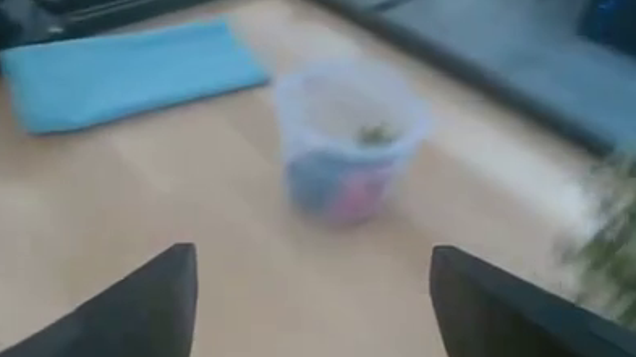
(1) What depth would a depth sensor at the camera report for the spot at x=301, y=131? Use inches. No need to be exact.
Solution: 14in
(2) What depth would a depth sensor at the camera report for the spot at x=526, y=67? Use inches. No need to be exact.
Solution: 104in
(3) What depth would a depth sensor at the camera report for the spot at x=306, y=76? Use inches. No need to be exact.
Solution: 17in
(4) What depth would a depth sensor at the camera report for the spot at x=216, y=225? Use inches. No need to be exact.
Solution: 16in
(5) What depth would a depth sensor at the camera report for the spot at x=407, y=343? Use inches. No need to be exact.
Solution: 14in
